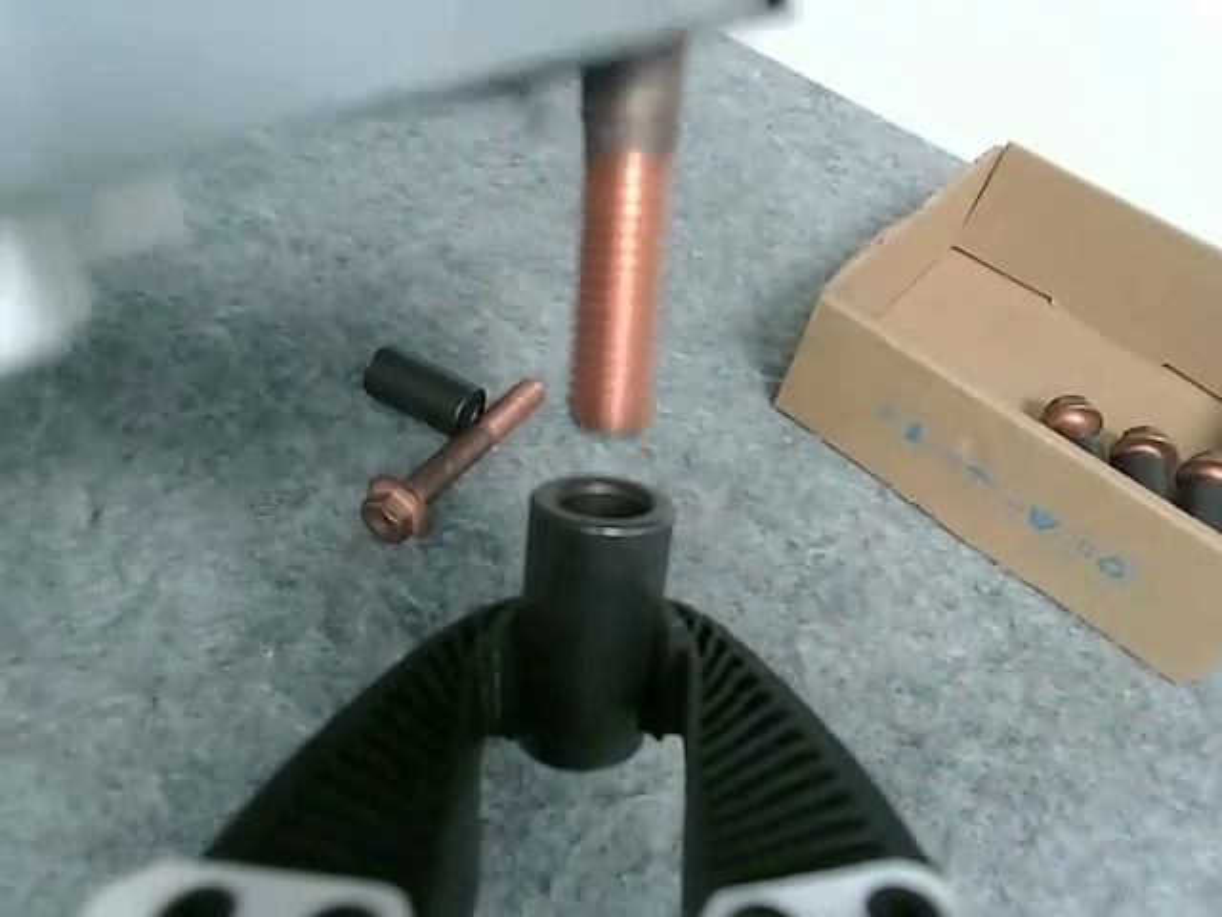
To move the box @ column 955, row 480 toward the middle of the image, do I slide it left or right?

left

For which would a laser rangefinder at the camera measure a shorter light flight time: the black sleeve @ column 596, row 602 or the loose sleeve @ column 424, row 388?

the black sleeve

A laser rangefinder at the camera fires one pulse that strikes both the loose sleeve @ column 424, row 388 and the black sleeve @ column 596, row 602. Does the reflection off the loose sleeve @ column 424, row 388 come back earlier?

no

